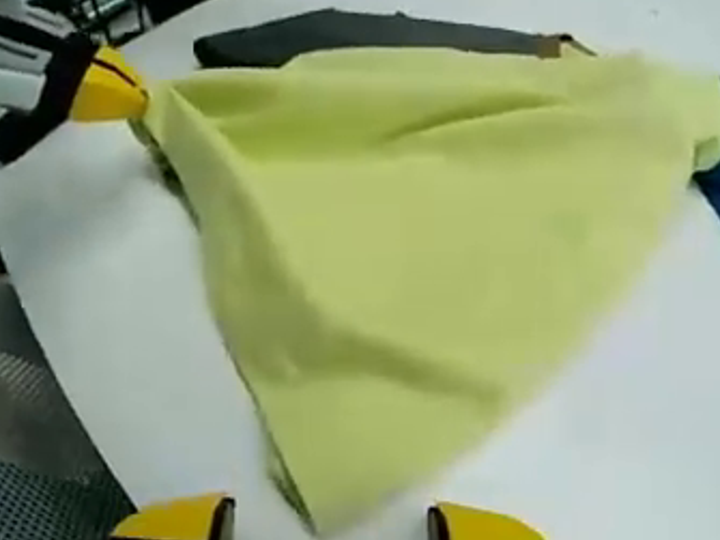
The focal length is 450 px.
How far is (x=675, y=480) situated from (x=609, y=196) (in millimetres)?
133

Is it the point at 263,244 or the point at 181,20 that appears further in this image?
the point at 181,20

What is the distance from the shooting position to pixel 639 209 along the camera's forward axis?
188 millimetres

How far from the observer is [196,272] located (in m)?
0.195

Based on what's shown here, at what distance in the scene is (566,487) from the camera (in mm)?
122

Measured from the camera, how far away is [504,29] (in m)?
0.320

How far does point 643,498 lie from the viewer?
4.49 inches

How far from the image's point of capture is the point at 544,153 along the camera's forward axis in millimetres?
218

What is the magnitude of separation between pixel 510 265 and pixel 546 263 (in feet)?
0.053

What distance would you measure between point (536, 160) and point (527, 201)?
0.032 metres

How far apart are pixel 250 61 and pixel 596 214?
0.843 ft

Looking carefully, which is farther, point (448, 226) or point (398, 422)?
point (448, 226)

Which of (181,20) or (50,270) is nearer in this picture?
(50,270)

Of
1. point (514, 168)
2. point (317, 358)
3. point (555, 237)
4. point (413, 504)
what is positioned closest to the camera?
point (413, 504)

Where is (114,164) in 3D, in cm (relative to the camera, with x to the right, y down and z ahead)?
(-16.2, -7.3, 26.7)

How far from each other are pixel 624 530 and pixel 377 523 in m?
0.081

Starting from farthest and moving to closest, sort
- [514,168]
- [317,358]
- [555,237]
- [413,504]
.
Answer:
[514,168] > [555,237] > [317,358] > [413,504]

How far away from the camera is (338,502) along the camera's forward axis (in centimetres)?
12.8

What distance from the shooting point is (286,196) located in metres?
0.216

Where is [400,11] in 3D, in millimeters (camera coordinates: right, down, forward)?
(40, -230, 358)

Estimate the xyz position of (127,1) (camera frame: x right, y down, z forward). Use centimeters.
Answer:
(-195.5, -240.4, 309.0)

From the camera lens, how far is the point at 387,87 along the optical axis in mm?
229

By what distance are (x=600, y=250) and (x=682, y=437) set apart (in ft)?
0.280
